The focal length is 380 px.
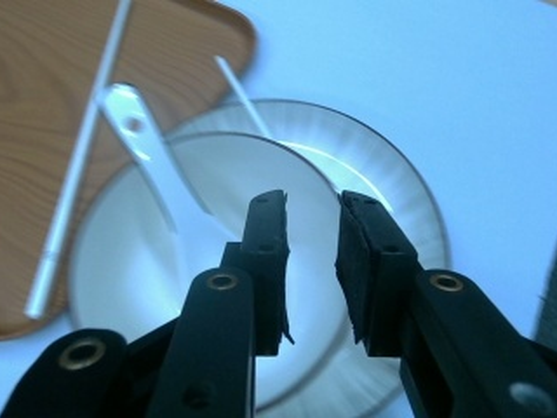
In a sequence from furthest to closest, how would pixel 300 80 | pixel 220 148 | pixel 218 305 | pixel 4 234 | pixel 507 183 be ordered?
pixel 300 80
pixel 507 183
pixel 4 234
pixel 220 148
pixel 218 305

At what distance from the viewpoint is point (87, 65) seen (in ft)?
0.898

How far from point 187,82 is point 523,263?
0.820 ft

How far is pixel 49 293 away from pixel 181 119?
0.437ft

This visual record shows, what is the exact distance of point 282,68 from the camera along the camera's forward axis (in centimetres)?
27.9

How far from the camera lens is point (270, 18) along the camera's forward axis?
29.9 centimetres

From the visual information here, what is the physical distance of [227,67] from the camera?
0.276m

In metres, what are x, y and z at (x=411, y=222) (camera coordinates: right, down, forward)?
(0.075, 0.007, 0.213)

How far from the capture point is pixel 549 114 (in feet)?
0.890

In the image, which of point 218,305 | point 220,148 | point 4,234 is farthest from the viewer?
point 4,234

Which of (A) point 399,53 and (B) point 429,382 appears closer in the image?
(B) point 429,382

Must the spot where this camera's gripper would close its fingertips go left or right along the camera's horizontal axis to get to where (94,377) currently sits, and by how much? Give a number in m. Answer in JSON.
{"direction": "left", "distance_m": 0.036}

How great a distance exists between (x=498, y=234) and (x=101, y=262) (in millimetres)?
225

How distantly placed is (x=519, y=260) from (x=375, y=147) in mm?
112

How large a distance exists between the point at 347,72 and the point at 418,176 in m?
0.112

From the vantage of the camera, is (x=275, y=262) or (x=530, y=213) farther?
(x=530, y=213)

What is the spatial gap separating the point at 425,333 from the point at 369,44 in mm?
274

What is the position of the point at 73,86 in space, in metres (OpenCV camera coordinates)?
(-0.144, -0.087, 0.266)

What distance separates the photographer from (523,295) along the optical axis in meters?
0.220

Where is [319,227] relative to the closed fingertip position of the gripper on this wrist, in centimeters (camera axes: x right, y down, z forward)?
(1.0, 0.2, 6.6)

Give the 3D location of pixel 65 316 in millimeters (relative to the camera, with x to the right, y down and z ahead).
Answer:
(-116, 58, 205)

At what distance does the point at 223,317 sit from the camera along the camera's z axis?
0.062m

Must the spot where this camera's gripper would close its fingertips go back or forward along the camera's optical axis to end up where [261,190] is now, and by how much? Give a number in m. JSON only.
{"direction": "forward", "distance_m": 0.083}

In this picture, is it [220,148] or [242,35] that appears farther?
[242,35]

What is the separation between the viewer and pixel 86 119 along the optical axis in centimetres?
25.5

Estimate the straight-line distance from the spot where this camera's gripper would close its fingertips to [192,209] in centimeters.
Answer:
7.6

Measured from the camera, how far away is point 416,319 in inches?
2.76
